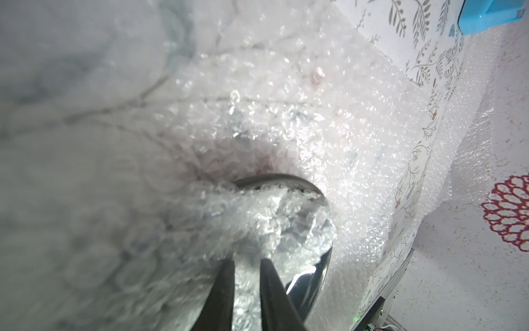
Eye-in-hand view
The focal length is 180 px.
**What's the forward offset of the bubble wrap @ 280,94 from the fingertips along the tool axis? Use inches. Roughly is fine.**
1 inch.

**Please state the horizontal and vertical adjustment that aligns the gripper's axis with the bubble wrap @ 280,94. Use inches. Roughly is fine.**
Right by 0 inches; up by 3 inches.

